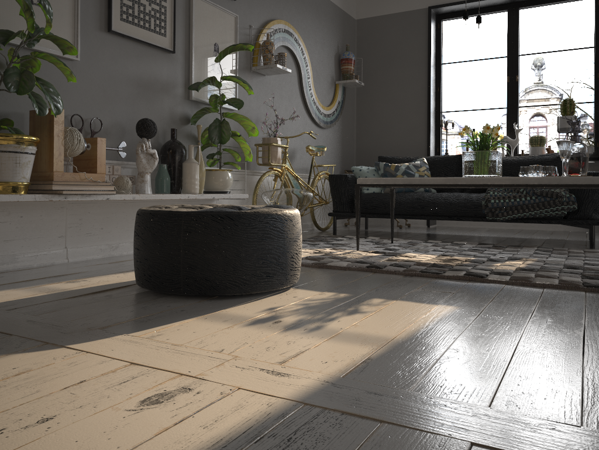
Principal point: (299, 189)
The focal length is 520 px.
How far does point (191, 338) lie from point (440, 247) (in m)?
2.66

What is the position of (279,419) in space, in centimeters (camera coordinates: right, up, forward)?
(-4, -42, 94)

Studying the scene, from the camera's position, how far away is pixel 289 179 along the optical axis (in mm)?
4791

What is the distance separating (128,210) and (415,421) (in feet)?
9.15

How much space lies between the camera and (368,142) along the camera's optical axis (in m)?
6.55

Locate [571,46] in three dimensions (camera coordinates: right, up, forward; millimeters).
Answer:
(17273, 9075, 32899)

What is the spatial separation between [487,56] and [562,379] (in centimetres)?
3755

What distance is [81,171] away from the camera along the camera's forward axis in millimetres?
2902

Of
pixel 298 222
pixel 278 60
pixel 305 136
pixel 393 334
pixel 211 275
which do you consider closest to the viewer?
pixel 393 334

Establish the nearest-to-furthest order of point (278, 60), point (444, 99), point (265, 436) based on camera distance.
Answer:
point (265, 436) → point (278, 60) → point (444, 99)

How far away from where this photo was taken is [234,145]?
4.38 m

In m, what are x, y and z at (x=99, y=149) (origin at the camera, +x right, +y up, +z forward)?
(-1.10, 0.22, 2.85)

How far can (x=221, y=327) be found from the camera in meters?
1.58

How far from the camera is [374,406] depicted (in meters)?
1.00

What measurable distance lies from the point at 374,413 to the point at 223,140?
2950mm

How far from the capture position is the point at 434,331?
1.54 meters

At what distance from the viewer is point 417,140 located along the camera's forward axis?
6.24 metres

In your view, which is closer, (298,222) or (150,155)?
(298,222)

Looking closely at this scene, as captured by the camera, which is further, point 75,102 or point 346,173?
point 346,173

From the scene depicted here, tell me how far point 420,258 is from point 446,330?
160 centimetres

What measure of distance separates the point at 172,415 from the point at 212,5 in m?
3.67

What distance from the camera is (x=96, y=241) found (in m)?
3.15

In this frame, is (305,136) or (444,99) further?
(444,99)
